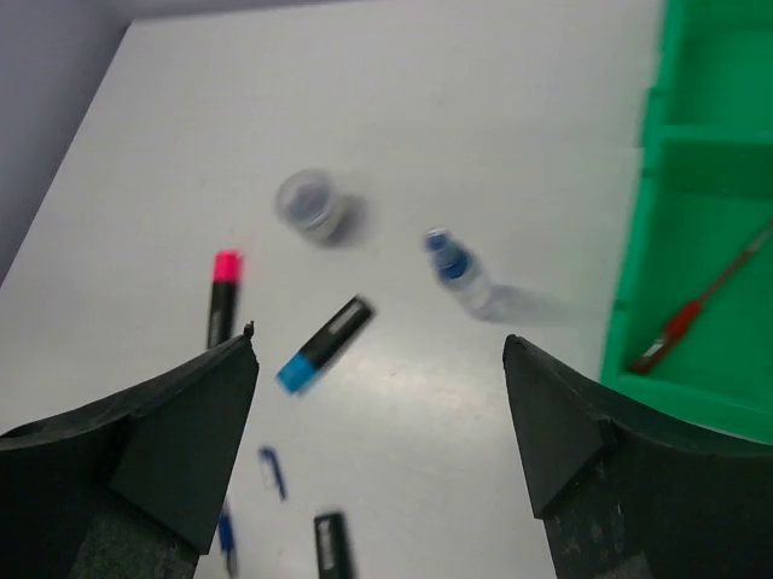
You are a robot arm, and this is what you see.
The gap between the jaw tips and the tub at pixel (311, 199) is about 0.301 m.
Distance from the claw tips to the bottle at pixel (463, 275) is estimated at 0.168 m.
The TCP must translate sideways to align with the red pen at pixel (678, 325), by 0.200 m to the right.
The fingertips would draw level with the red pen at pixel (678, 325) after a forward move of 0.109 m.
